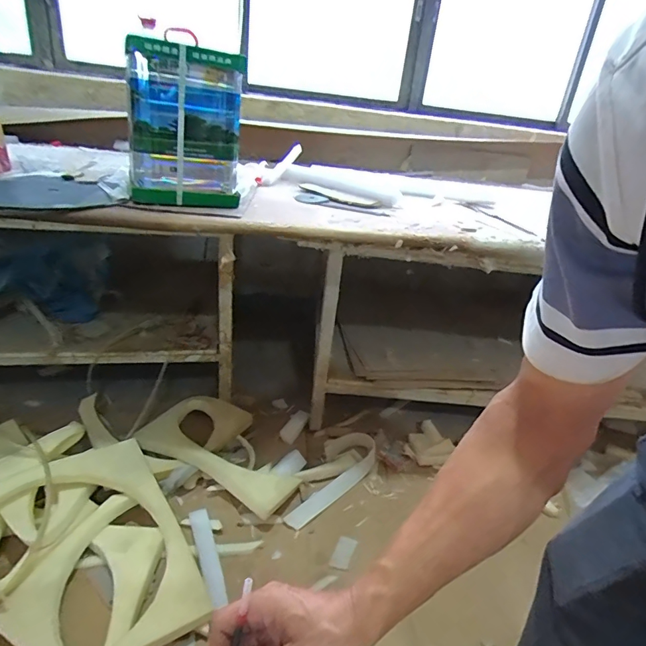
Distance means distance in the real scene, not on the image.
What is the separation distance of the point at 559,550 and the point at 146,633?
82.5cm

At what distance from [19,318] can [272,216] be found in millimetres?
1115

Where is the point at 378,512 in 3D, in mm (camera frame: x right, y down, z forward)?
(168, 575, 1331)

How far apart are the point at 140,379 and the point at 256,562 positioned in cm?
95.4

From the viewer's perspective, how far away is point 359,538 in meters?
1.255

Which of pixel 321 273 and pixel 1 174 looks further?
pixel 321 273

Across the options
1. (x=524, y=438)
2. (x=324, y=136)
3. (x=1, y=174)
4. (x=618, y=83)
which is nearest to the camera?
(x=618, y=83)

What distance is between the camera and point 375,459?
1495mm

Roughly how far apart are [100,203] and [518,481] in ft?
3.228

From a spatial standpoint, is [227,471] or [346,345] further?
[346,345]

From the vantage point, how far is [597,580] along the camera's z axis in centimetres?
46.8

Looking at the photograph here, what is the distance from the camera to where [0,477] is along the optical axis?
1096 mm

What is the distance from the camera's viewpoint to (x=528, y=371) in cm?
35.8

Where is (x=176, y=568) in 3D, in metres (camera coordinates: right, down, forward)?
(-0.349, 0.586, 1.046)

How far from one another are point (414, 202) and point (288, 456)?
0.917 metres

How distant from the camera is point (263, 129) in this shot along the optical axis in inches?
83.03

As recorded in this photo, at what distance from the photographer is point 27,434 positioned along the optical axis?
4.599 ft

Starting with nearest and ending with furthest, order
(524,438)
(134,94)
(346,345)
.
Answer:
(524,438)
(134,94)
(346,345)

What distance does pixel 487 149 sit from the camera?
243.7 centimetres

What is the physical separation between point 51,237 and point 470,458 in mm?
1559

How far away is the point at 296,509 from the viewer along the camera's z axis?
1.298m

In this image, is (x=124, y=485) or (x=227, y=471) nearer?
(x=124, y=485)

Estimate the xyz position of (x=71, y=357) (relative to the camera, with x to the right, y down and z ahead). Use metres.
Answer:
(-0.848, 0.115, 1.477)
